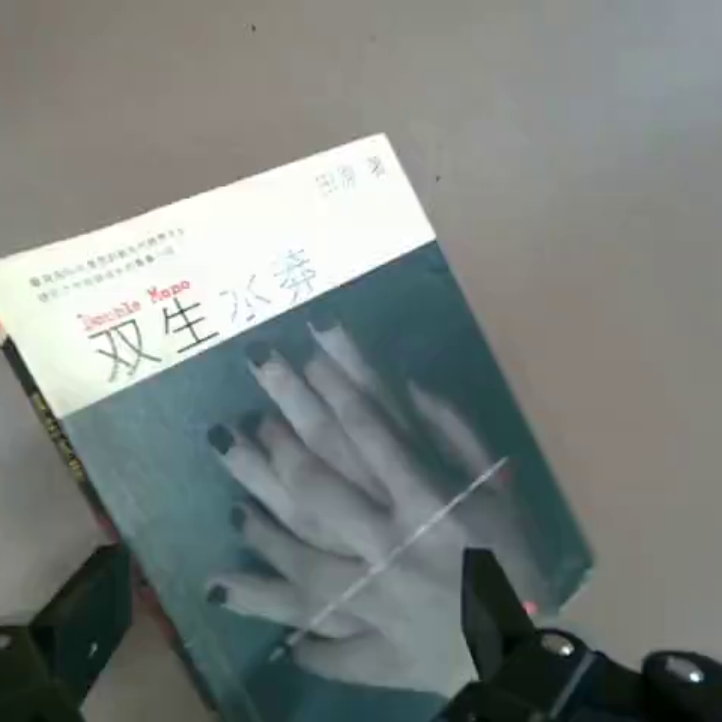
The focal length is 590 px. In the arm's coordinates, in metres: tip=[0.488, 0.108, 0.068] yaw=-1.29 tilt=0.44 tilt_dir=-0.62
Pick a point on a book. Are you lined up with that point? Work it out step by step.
Book: at (256, 367)
Spot straight below the gripper: (270, 540)
Error right in the picture ≈ -0.003 m
Error up in the picture ≈ 0.057 m
Picture right, in the arm's axes = (cos(yaw), sin(yaw)) = (cos(-1.29), sin(-1.29)) = (0.277, -0.961)
Picture up, in the arm's axes = (-sin(yaw), cos(yaw)) = (0.961, 0.277)
Move = error right * picture right + error up * picture up = -0.003 * (0.277, -0.961) + 0.057 * (0.961, 0.277) = (0.054, 0.019) m
Target = tip + move = (0.488, 0.108) + (0.054, 0.019) = (0.542, 0.127) m
Length of the move = sqrt(0.054^2 + 0.019^2) = 0.057 m
Lined up (within 0.02 m)? 0.057 >= 0.02, so no
